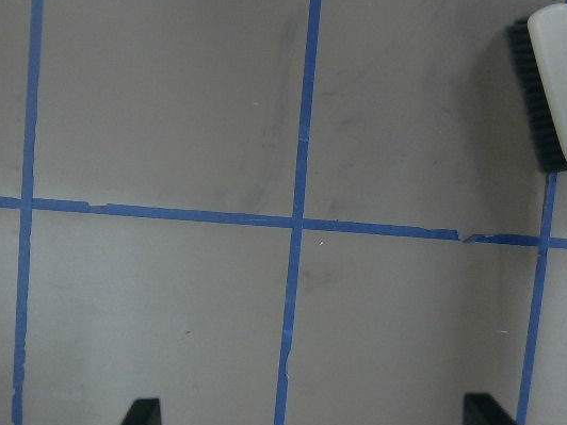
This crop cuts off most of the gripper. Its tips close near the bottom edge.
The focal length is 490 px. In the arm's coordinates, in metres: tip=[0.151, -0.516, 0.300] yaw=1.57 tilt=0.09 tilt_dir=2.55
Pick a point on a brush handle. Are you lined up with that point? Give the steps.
Brush handle: at (553, 30)
Spot straight below the gripper: (272, 283)
Gap right in the picture ≈ 0.234 m
Gap up in the picture ≈ 0.212 m
Picture right, in the arm's axes = (cos(yaw), sin(yaw)) = (cos(1.57), sin(1.57)) = (0.001, 1.000)
Picture up, in the arm's axes = (-sin(yaw), cos(yaw)) = (-1.000, 0.001)
Move = gap right · picture right + gap up · picture up = 0.234 · (0.001, 1.000) + 0.212 · (-1.000, 0.001) = (-0.212, 0.234) m
Target = tip + move = (0.151, -0.516) + (-0.212, 0.234) = (-0.061, -0.282) m
Length of the move = √((-0.212)² + 0.234²) = 0.316 m
Lined up (within 0.02 m)? 0.316 ≥ 0.02, so no
